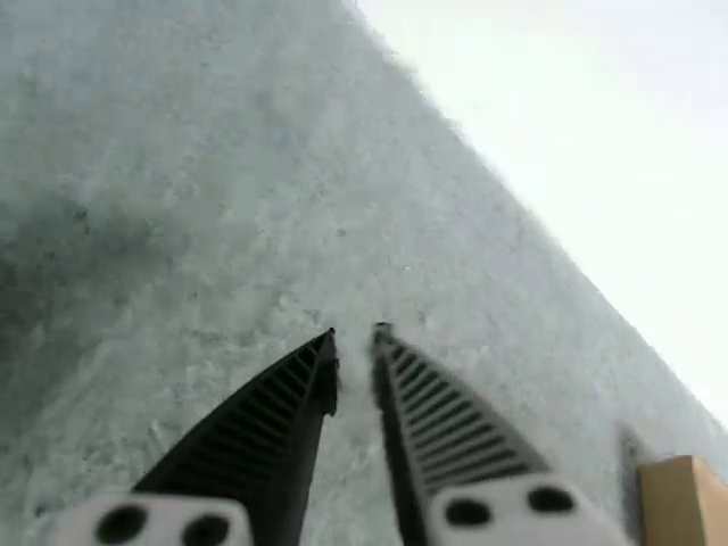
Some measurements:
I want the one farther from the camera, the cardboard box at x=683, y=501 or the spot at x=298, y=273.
The cardboard box at x=683, y=501
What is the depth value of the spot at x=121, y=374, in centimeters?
17.1 centimeters
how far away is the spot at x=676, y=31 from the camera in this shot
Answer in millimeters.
348 millimeters
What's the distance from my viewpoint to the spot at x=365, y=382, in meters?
0.241 meters
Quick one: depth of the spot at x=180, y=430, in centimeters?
17.6 centimeters
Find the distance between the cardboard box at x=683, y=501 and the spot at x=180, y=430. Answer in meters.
0.333 meters
